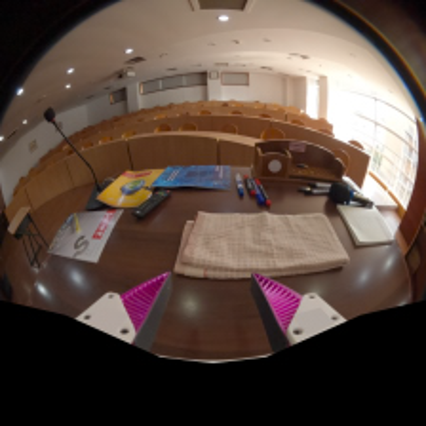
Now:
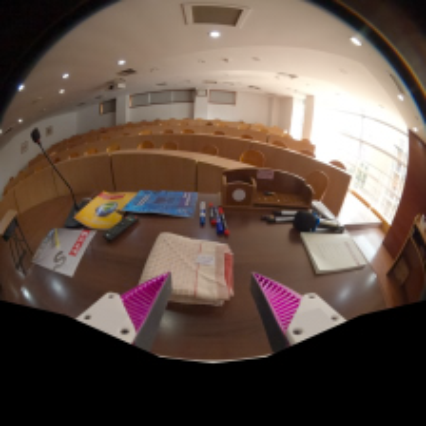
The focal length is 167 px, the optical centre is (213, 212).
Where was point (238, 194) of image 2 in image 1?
[274, 166]
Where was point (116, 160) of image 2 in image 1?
[134, 145]
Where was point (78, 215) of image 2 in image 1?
[102, 196]
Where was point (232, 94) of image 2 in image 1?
[245, 75]
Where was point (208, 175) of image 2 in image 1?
[230, 154]
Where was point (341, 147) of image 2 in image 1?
[357, 128]
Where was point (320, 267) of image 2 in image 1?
[360, 238]
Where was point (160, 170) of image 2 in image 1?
[180, 151]
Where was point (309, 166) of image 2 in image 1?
[330, 144]
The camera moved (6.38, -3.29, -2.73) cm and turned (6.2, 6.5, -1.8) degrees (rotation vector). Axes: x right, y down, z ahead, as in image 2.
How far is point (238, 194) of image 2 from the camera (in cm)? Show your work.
Same point in image 1: (274, 166)
Lens distortion: too large to triangulate
Estimated depth ≈ 63.3 cm
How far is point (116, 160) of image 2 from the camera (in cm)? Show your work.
Same point in image 1: (134, 145)
Lens distortion: too large to triangulate
Estimated depth ≈ 235.6 cm
